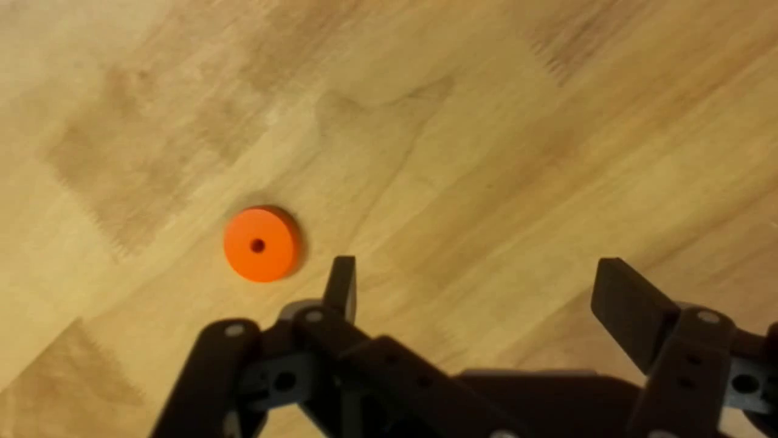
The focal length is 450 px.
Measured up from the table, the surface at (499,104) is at 0 centimeters.
